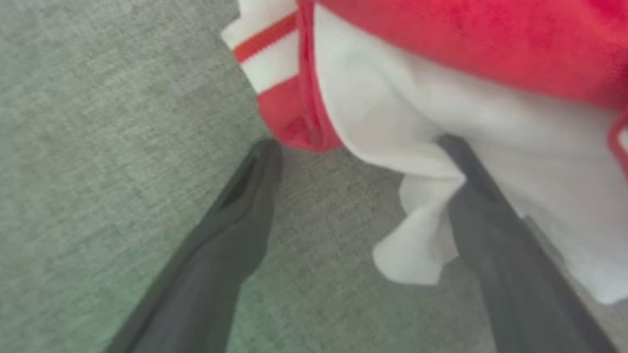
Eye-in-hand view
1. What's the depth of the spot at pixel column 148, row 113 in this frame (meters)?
roughly 0.092 m
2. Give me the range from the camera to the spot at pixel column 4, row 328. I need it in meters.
roughly 0.102 m
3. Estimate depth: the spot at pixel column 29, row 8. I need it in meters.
roughly 0.089 m
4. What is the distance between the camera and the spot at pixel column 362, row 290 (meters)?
roughly 0.098 m
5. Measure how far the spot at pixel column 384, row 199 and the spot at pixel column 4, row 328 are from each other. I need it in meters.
roughly 0.089 m
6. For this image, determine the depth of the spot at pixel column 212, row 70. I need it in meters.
roughly 0.089 m
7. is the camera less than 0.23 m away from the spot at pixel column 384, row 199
yes
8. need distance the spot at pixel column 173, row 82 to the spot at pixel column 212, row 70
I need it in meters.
roughly 0.009 m
